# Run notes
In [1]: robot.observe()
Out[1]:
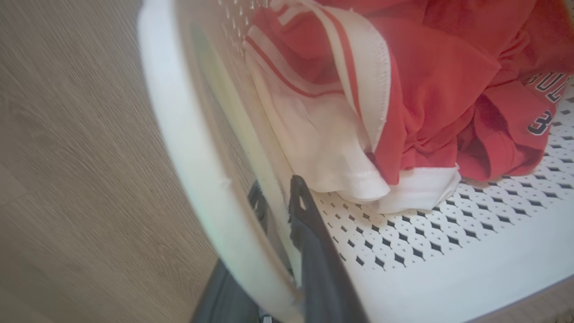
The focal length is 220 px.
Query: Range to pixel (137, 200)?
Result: 11.9 inches
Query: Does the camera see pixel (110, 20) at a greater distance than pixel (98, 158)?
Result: nope
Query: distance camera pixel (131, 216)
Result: 12.2 inches
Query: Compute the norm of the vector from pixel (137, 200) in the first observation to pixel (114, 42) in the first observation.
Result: 7.8 inches
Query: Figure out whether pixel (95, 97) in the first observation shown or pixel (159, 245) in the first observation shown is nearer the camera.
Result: pixel (95, 97) in the first observation shown
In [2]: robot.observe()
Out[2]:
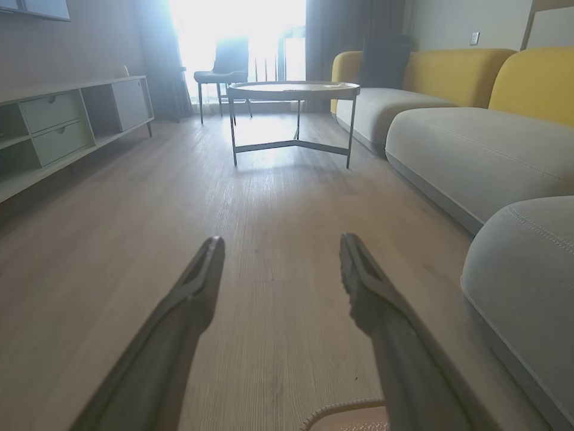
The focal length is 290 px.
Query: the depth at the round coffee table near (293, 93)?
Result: 58.4 inches
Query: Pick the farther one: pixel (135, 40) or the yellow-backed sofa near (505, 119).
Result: pixel (135, 40)
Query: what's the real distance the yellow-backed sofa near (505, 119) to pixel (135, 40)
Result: 134.8 inches
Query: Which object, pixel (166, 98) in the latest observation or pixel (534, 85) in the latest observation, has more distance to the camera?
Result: pixel (166, 98) in the latest observation
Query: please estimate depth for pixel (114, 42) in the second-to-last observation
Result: 9.0 inches
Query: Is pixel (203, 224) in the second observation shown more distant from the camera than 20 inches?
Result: yep
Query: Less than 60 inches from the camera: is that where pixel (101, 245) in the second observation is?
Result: yep
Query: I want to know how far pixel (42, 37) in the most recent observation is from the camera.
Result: 70.0 inches
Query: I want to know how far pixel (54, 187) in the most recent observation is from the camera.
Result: 62.3 inches
